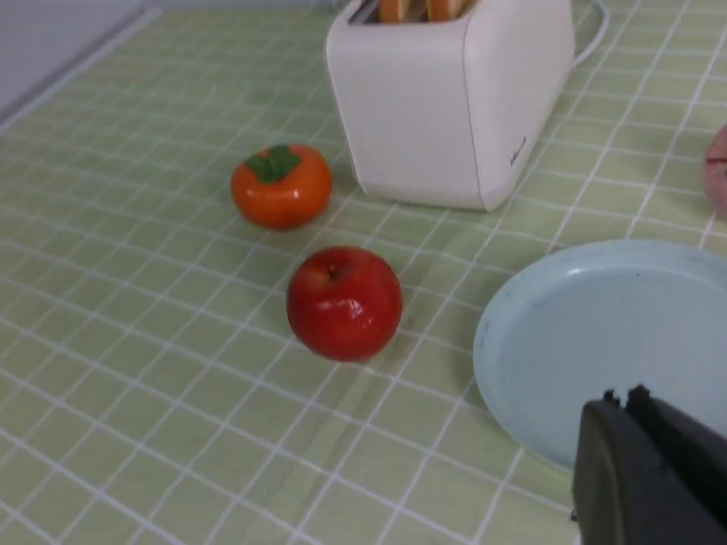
[request] The spot at pixel column 469, row 247 — depth (inches)? Return JSON.
[reply] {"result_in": 21.3}
[request] Tell me the distance from the camera to the spot at pixel column 698, row 209. Report lengths in inches. Return JSON.
[reply] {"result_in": 19.9}
[request] Camera-to-spot at pixel column 519, row 337 range (inches)? Return JSON.
[reply] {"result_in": 18.1}
[request] How far is the spot at pixel column 119, row 60 from me, looking through this camera (inches)? Return JSON.
[reply] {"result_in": 40.1}
[request] depth from camera for the spot at pixel column 622, row 194
Report lengths in inches. Return JSON.
[reply] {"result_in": 21.1}
[request] Give the depth of the spot at pixel column 486, row 276 relative to the camera. Report lengths in inches. Return JSON.
[reply] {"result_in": 20.2}
[request] Is the spot at pixel column 356, row 41 in excess of 10 in from the lens? Return JSON.
[reply] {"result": true}
